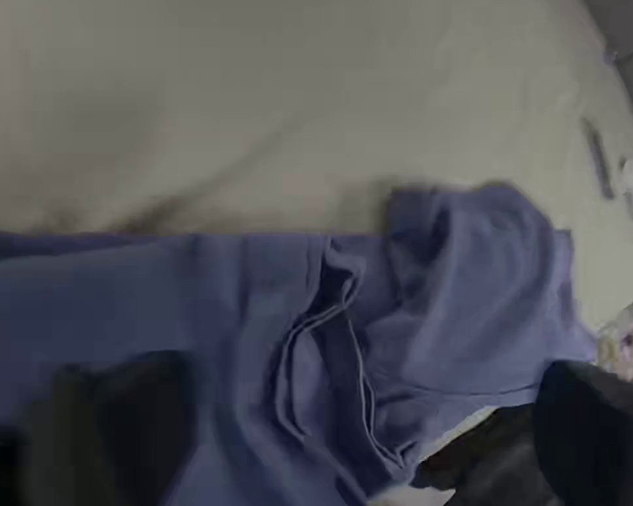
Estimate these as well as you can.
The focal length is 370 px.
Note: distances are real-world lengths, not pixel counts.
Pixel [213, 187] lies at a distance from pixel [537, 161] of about 39 cm.
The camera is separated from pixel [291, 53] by 23 cm.
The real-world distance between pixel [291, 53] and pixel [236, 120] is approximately 7 cm.
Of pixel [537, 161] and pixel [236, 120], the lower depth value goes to pixel [236, 120].
